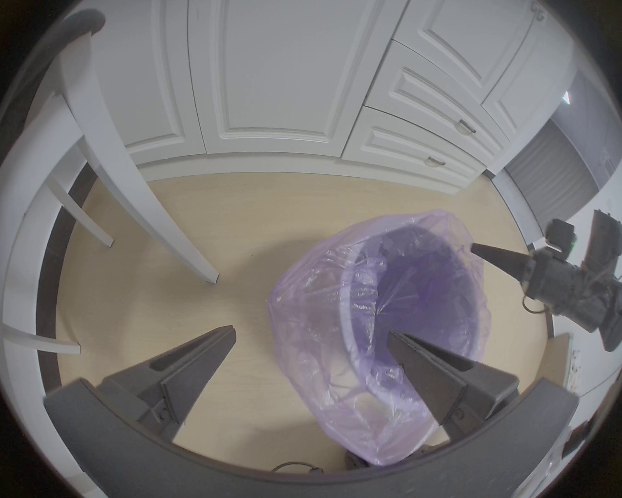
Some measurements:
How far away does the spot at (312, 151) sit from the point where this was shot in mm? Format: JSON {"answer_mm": 459}
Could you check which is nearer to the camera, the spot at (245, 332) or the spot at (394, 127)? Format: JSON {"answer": "spot at (245, 332)"}
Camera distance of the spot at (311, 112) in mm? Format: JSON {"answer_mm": 348}
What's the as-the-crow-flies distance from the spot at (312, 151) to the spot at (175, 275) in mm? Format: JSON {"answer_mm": 495}
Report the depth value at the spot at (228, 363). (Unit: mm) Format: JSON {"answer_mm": 276}
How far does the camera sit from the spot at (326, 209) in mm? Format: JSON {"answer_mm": 500}
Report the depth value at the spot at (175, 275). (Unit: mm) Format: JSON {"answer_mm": 323}
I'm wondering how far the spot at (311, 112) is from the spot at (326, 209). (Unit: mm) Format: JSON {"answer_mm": 270}
